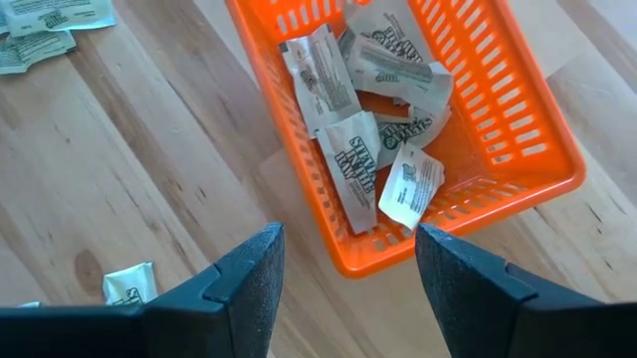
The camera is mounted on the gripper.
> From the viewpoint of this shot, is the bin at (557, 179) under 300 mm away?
yes
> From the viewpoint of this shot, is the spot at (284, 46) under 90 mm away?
no
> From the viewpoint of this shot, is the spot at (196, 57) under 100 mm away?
no
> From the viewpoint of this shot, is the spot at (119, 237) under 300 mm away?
yes
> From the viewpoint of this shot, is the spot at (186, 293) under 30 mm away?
no
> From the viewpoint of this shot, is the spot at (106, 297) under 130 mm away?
no
